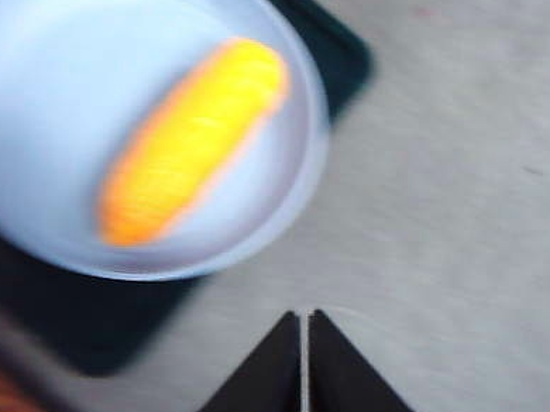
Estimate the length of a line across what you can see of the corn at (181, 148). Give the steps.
Actual size ≈ 14.2 cm
Edge pixels: (105, 238), (268, 46)
Apparent size = √((268 − 105)² + (238 − 46)²) = 252 px
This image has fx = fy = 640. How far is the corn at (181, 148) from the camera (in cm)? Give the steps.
Depth = focal length × actual size ÷ apparent size = 640 × 14.2 ÷ 252 = 36.1 cm
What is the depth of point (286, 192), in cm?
35.6
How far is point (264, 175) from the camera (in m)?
0.37
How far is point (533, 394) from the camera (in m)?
0.38
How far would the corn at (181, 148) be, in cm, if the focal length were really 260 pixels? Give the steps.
Depth = focal length × actual size ÷ apparent size = 260 × 14.2 ÷ 252 = 14.7 cm
